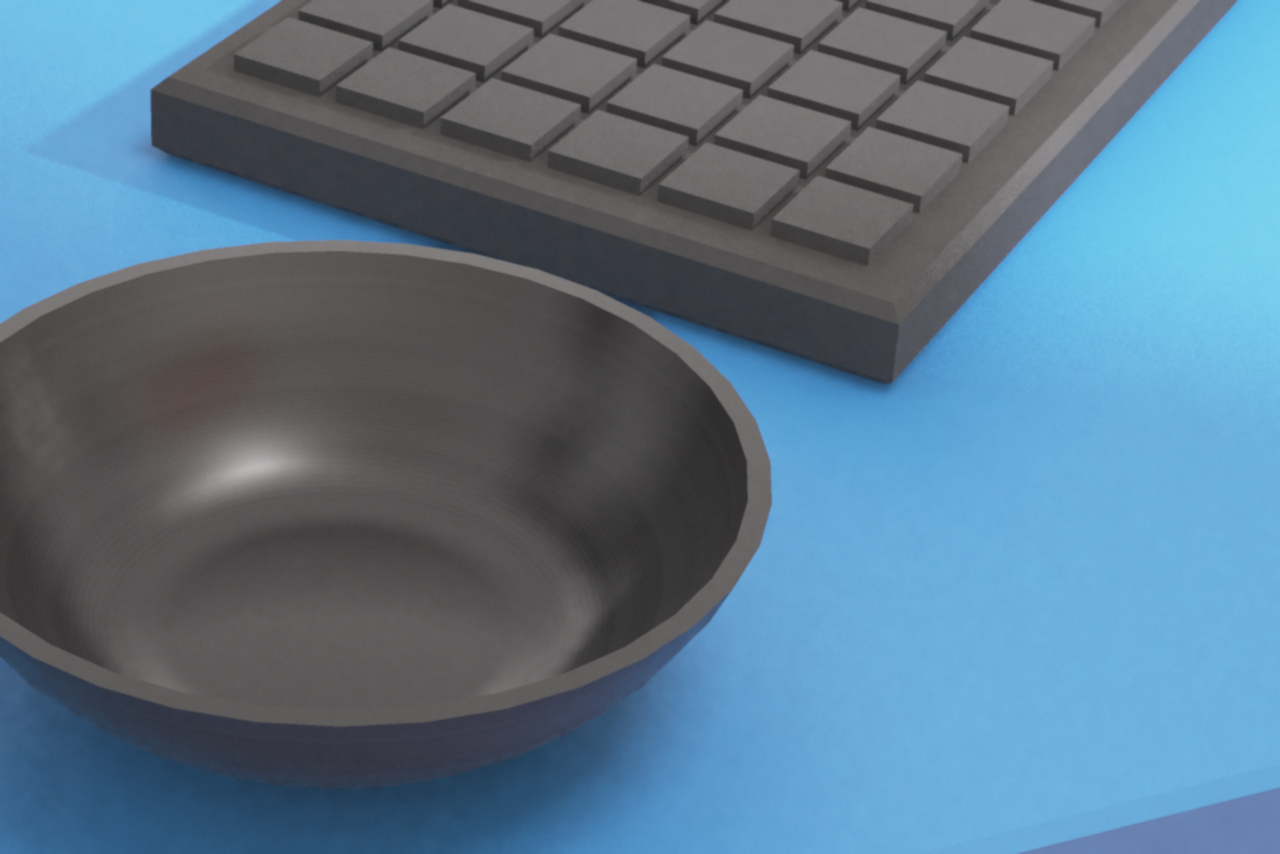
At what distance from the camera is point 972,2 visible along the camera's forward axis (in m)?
0.575

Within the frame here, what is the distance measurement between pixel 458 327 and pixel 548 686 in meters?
0.091

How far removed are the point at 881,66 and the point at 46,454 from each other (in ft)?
0.562

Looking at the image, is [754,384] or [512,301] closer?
[512,301]

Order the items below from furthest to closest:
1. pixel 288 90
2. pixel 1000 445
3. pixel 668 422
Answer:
pixel 288 90
pixel 1000 445
pixel 668 422

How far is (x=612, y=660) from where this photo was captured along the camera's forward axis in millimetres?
393

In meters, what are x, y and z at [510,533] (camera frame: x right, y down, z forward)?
(-0.017, 0.014, 0.457)

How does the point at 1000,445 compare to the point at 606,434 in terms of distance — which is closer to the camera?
the point at 606,434

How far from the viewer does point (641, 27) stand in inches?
22.02

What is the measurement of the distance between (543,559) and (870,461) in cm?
5.8

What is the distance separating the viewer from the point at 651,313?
516mm

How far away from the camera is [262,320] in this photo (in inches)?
18.36

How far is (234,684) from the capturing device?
427mm

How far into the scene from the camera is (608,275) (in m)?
0.516

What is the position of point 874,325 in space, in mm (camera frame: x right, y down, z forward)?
(34, -15, 497)

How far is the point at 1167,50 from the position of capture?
1.913ft

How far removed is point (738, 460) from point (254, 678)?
0.067 meters
